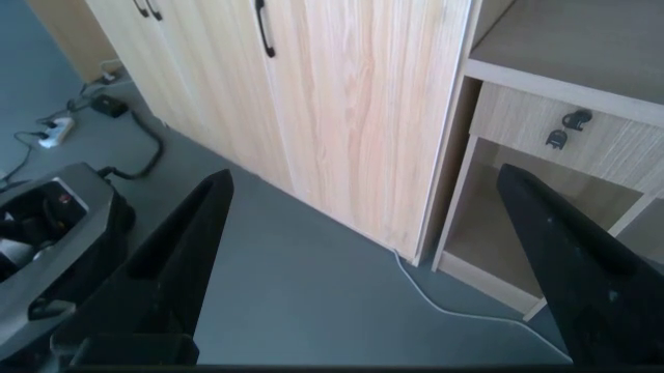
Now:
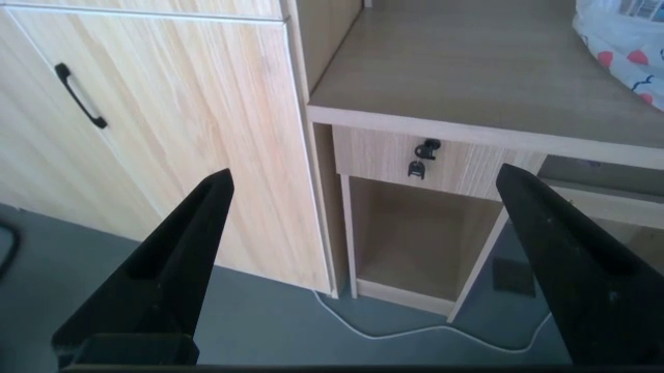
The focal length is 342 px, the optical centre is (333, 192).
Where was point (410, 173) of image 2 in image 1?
[548, 142]
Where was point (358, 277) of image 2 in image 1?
[445, 249]
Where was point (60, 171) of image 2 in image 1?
[214, 93]
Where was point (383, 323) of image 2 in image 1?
[457, 301]
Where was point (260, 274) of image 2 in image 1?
[353, 223]
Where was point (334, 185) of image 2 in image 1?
[458, 146]
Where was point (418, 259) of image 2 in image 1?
[509, 249]
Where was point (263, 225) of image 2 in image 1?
[376, 173]
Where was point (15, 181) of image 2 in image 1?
[173, 98]
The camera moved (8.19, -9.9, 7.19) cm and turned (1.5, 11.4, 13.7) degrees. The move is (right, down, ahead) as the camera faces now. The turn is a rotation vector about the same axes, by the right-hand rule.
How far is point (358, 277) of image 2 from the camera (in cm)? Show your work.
Match in image 1: (445, 249)
Lens distortion: small
Without the rotation = (445, 249) rotated by (-1.5, -11.4, -13.7) degrees = (385, 236)
Parallax in y = 236 - 277 = -41 px
Pixels from centre = 236 - 192 = 44 px
Depth = (focal length · move down - pixels from centre · move ahead) / parallax = (342 · (-9.9) - 44 · 7.19) / (-41) = (-3385.8 - 316.36) / (-41) = -3702.16 / (-41) = 90.3 cm
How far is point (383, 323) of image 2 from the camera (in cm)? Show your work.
Match in image 1: (457, 301)
Lens distortion: small
Without the rotation = (457, 301) rotated by (-1.5, -11.4, -13.7) degrees = (407, 281)
Parallax in y = 281 - 323 = -42 px
Pixels from centre = 281 - 192 = 89 px
Depth = (focal length · move down - pixels from centre · move ahead) / parallax = (342 · (-9.9) - 89 · 7.19) / (-42) = (-3385.8 - 639.91) / (-42) = -4025.71 / (-42) = 95.9 cm
